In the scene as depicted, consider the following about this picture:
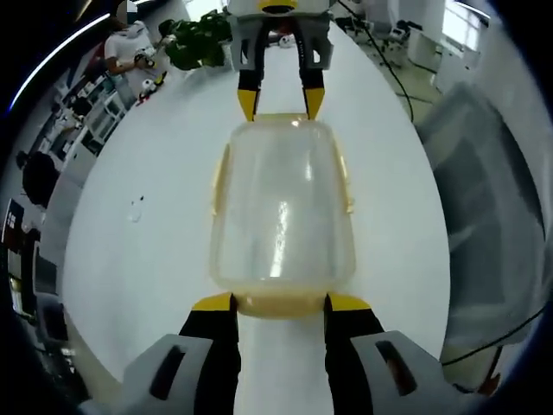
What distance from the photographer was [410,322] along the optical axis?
0.169 meters

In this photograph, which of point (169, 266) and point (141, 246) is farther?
point (141, 246)

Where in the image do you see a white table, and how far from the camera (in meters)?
(147,259), 0.264 meters

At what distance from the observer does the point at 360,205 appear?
0.250 meters

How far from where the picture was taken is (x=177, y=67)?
0.398m

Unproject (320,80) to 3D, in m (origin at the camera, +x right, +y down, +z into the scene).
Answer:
(0.039, -0.128, 0.150)

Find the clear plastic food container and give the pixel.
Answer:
(281, 207)

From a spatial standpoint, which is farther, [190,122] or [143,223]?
[190,122]

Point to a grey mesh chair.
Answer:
[484, 199]

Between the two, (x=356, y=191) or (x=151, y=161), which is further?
(x=151, y=161)

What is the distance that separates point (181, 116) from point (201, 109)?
0.243 feet

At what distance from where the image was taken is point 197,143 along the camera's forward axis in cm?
35.9

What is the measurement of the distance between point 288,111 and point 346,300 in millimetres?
372

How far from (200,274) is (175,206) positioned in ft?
0.454

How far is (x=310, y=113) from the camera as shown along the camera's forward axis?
0.174 m

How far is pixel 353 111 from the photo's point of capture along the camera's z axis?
331 millimetres

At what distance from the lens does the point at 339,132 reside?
0.310m

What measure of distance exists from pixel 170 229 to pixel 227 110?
1.007 feet

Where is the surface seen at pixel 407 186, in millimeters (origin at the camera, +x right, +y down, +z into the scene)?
(208, -36, 249)

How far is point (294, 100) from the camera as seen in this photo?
369 mm

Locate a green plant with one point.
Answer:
(194,39)
